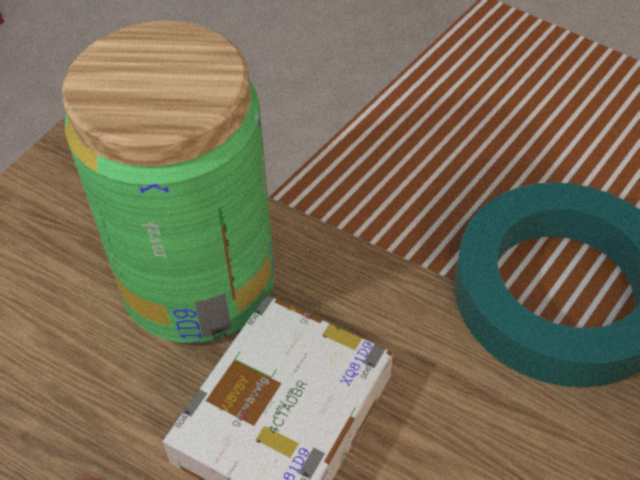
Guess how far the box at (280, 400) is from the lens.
Approximately 39.3 centimetres
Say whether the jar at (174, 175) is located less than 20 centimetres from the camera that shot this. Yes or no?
No
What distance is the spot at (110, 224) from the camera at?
Approximately 37.2 centimetres
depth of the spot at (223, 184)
Approximately 35.5 centimetres
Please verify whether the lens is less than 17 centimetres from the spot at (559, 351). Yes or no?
No
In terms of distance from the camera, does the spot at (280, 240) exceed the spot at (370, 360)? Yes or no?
Yes
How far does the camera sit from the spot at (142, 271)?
Approximately 39.1 centimetres
